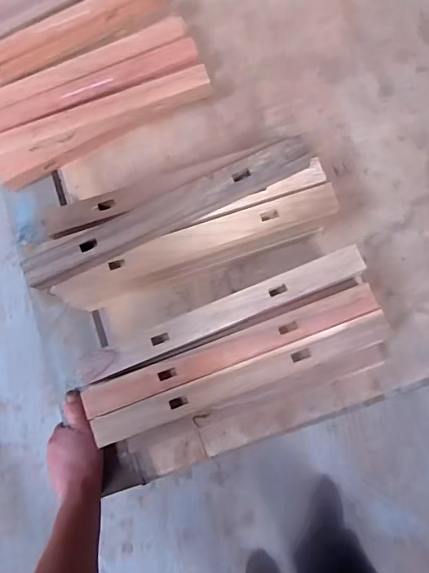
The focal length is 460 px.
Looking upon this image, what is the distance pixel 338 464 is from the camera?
1.236 meters

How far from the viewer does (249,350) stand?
19.11 inches

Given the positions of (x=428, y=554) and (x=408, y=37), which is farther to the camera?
(x=428, y=554)

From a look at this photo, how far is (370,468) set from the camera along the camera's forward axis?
1.228 metres

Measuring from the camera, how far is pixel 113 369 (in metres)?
0.488

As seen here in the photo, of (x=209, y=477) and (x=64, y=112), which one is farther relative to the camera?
(x=209, y=477)

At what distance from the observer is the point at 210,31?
65.7 cm

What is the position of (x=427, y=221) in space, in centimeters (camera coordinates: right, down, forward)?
(28.4, -8.6, 61.1)

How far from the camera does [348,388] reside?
57.5 cm

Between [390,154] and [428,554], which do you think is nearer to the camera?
[390,154]

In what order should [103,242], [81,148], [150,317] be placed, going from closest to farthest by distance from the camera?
[103,242] → [150,317] → [81,148]

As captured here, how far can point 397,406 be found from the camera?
1.214 meters

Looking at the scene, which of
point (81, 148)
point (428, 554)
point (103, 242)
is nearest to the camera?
point (103, 242)

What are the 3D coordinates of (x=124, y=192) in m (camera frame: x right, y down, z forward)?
(-0.104, -0.109, 0.530)

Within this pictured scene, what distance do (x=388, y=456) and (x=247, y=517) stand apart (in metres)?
0.408

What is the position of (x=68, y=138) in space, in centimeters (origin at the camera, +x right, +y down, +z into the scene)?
(-20.2, -20.6, 63.8)

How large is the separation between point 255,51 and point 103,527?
1156 millimetres

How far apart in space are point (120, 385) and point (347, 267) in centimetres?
27.3

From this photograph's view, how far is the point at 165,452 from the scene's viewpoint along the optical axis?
22.85 inches

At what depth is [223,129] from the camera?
66.3 cm

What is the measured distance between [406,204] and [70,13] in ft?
1.676

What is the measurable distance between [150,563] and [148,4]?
1.265 metres

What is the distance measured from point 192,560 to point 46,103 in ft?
3.757
